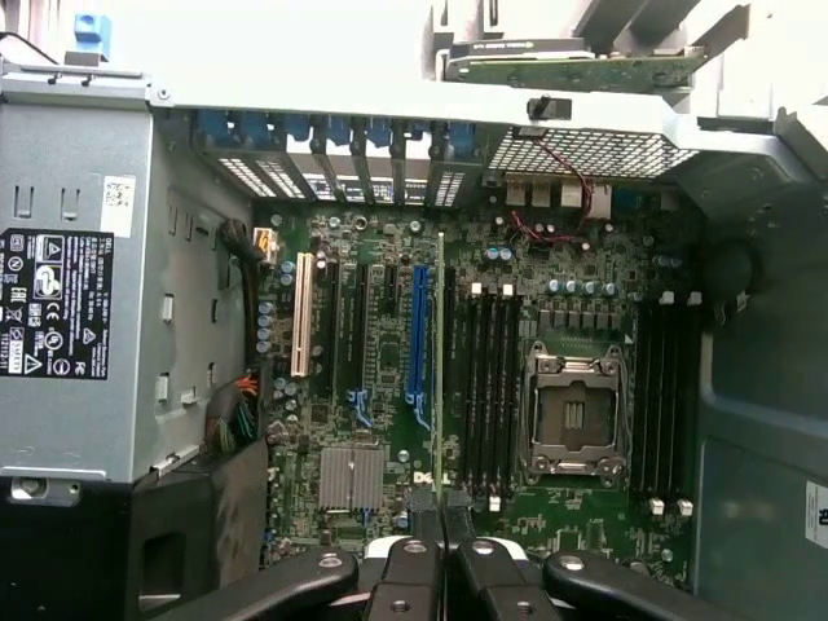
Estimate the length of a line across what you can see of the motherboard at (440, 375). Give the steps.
Real size ≈ 31.0 cm
Opposite edges: (262, 368), (694, 386)
Size in the image = √((694 − 262)² + (386 − 368)²) = 432 px
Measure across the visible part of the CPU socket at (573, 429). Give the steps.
Real size ≈ 8.3 cm
Opposite edges: (573, 357), (573, 474)
Size in the image = 474 − 357 = 117 px
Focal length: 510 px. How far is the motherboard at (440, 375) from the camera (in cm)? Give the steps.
Depth = focal length × real size / size in the image = 510 × 31.0 / 432 = 36.6 cm
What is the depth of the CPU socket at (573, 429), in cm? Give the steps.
Depth = focal length × real size / size in the image = 510 × 8.3 / 117 = 36.2 cm
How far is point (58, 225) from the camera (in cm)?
22.0
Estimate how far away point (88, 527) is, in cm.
21.6
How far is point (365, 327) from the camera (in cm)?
36.2
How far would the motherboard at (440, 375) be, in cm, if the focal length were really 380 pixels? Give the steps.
Depth = focal length × real size / size in the image = 380 × 31.0 / 432 = 27.3 cm
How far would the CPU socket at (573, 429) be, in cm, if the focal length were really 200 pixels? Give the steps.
Depth = focal length × real size / size in the image = 200 × 8.3 / 117 = 14.2 cm
